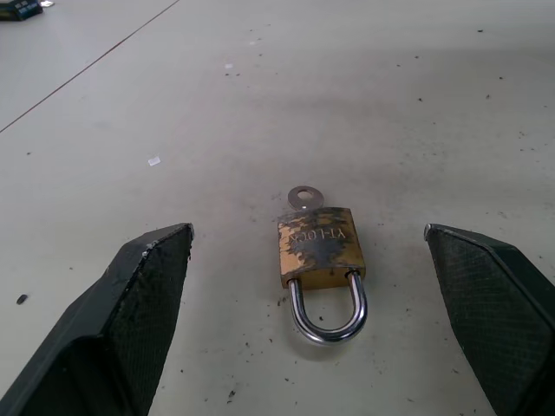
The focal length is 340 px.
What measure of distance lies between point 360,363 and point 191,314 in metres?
0.046

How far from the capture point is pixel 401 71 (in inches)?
6.95

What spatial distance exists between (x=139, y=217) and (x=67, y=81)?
14.0 centimetres

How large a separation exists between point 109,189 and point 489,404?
136 millimetres

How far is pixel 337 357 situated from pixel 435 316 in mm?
28

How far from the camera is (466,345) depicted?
0.077m

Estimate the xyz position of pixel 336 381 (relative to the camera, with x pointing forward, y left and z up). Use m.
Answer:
(0.080, -0.014, -0.041)

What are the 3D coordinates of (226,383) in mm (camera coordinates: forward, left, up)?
(81, 12, -42)

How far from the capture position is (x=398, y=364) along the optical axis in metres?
0.081

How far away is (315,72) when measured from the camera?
0.184 meters

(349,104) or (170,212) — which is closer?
(170,212)

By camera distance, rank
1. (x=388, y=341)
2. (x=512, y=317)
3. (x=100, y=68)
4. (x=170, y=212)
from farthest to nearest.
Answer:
(x=100, y=68), (x=170, y=212), (x=388, y=341), (x=512, y=317)

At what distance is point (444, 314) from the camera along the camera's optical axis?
0.088m

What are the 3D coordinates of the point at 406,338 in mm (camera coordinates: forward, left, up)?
(85, -32, -33)

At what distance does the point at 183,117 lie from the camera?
16.5cm

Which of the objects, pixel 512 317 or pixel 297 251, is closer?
pixel 512 317

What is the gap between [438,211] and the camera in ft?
0.371

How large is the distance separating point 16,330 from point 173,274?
0.049 meters

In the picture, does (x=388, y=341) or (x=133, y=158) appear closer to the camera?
(x=388, y=341)

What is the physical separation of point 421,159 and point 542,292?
7.8 cm

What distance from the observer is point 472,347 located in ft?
0.247

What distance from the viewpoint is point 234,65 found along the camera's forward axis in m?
0.198

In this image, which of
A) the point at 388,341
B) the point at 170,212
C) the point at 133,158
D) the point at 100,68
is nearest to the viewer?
the point at 388,341
